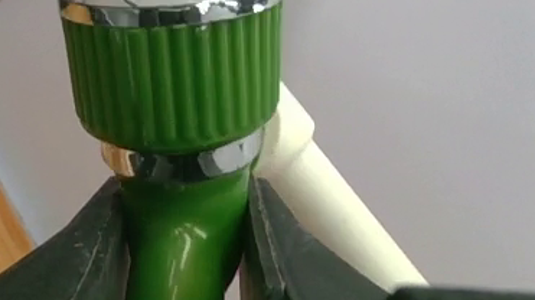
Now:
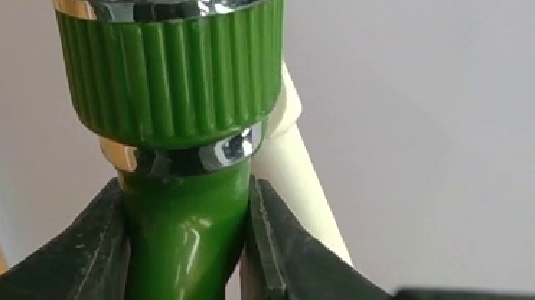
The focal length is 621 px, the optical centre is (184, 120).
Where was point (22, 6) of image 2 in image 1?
[78, 129]
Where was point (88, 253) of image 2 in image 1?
on the gripper
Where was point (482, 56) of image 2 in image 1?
out of view
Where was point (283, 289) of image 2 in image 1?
on the gripper
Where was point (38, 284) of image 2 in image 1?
on the gripper
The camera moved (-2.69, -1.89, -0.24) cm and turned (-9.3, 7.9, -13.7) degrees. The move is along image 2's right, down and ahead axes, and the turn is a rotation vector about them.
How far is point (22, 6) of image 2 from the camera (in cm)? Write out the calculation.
Same point in image 1: (78, 129)
Lens distortion: small
With the camera's turn undone = (78, 129) rotated by (9.3, -7.9, 13.7) degrees = (-1, -10)
Shift in x = -1 - 22 = -23 px
Pixels from centre = -1 - 184 = -185 px
Depth = (focal length × move right - pixels from centre × move ahead) / shift = (621 × (-2.69) - (-185) × (-0.24)) / (-23) = (-1670.49 - 44.4) / (-23) = -1714.89 / (-23) = 74.6 cm
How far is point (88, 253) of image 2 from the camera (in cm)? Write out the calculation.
Same point in image 1: it moves with the camera, so can't triangulate
Depth ≈ 9.8 cm
